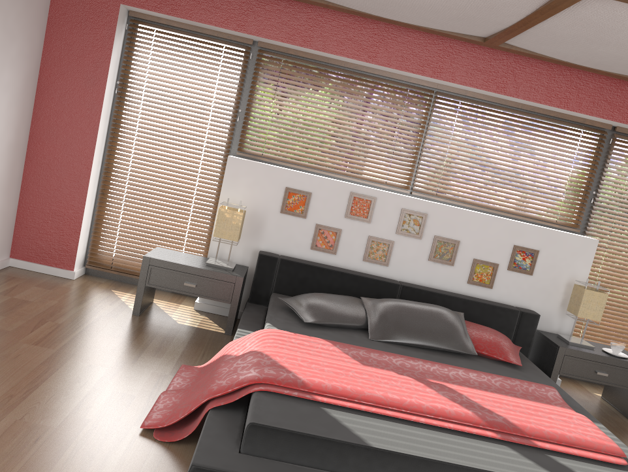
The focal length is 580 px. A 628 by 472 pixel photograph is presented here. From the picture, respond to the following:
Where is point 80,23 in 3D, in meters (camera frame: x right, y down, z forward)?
(-1.71, -1.56, 4.23)

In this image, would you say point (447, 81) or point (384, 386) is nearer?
point (384, 386)

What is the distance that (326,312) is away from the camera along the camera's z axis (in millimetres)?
3655

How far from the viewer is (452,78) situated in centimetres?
436

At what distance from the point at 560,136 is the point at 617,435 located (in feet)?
7.36

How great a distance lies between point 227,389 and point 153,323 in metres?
1.58

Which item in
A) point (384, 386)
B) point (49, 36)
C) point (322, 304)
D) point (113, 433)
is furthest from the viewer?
point (49, 36)

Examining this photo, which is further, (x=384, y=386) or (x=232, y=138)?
(x=232, y=138)

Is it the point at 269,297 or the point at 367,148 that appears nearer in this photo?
the point at 269,297

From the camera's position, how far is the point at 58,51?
4.25 m

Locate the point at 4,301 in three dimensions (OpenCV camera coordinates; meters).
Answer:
(-1.98, 0.42, 3.70)

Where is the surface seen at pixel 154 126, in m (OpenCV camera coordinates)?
(-1.25, -0.86, 4.52)

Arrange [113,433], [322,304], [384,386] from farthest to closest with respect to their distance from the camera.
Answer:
[322,304]
[384,386]
[113,433]

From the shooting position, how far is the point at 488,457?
7.68 ft

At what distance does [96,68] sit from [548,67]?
338 centimetres

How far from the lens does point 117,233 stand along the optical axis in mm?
4693

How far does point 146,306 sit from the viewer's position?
164 inches

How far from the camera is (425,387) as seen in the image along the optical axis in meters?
2.83

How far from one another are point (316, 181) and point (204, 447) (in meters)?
2.53

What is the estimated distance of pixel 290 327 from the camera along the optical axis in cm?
347

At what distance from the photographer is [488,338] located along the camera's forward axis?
151 inches

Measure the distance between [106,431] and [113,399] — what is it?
30 centimetres

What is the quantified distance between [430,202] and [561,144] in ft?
4.00
